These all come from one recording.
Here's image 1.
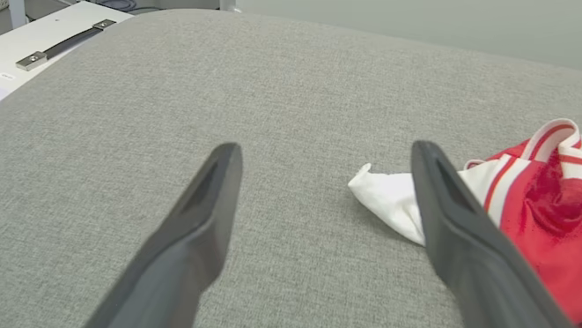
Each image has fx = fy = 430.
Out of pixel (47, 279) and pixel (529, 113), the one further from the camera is pixel (529, 113).
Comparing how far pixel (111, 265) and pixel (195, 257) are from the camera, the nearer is pixel (195, 257).
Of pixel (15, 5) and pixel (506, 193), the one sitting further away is pixel (15, 5).
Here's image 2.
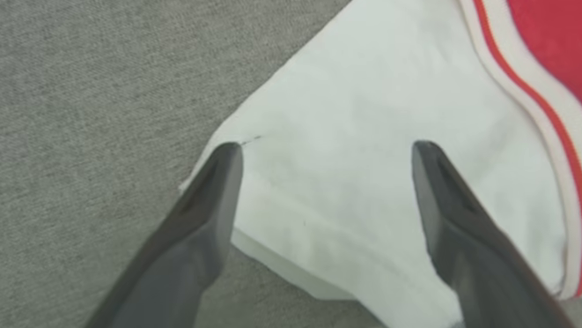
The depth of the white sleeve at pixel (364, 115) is 14.6 cm.
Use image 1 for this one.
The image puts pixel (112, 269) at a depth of 22.4 cm.
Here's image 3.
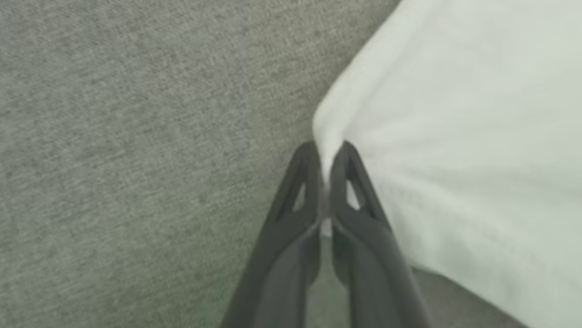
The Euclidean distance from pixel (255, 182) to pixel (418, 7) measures 6.1 cm.
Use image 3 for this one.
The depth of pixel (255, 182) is 11.2 cm.
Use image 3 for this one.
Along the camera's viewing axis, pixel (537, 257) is 10.8 cm out.
